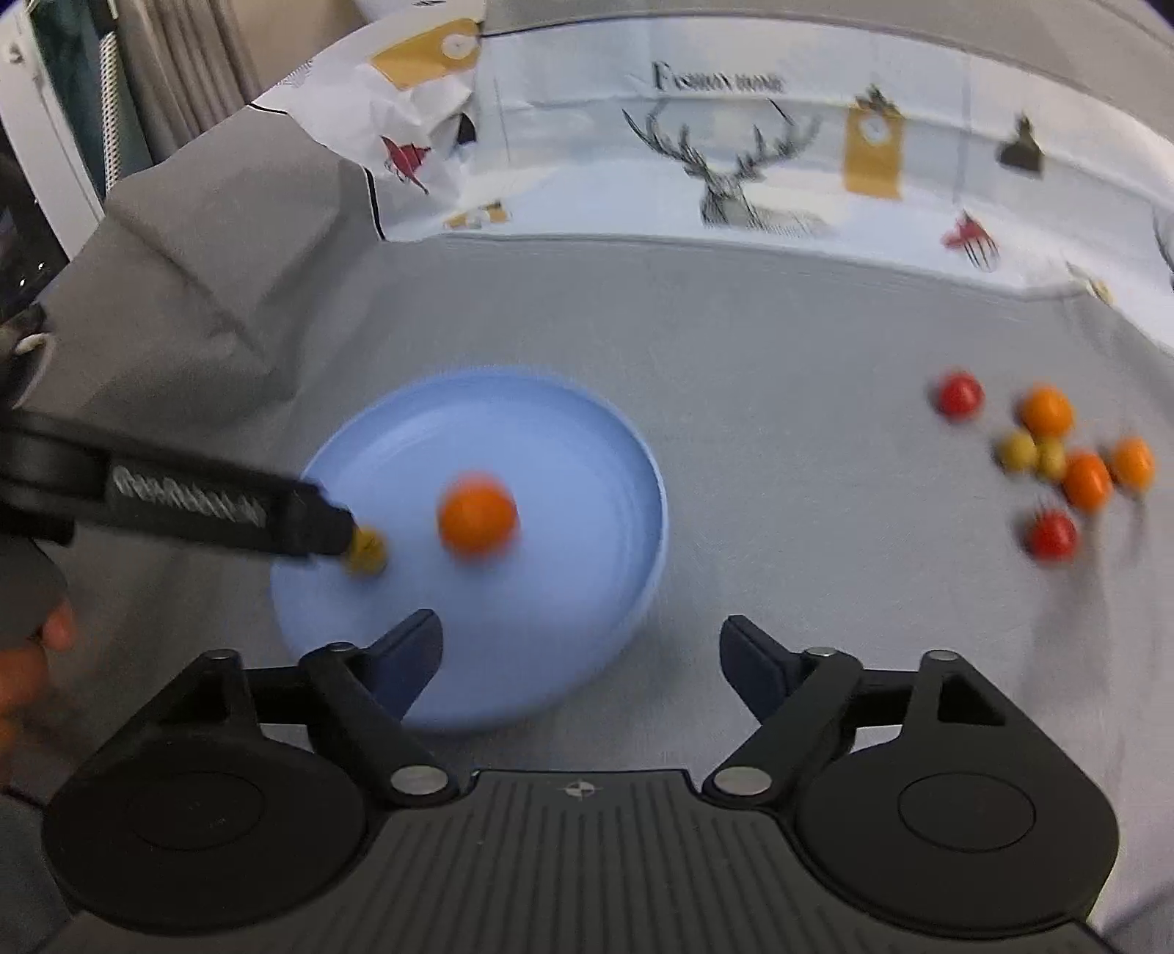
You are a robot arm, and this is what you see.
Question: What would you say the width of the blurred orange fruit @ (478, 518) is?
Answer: Approximately 3.8 centimeters.

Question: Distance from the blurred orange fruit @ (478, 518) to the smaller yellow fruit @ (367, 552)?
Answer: Approximately 5.7 centimeters.

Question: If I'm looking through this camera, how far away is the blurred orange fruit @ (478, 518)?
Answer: Approximately 24.3 centimeters.

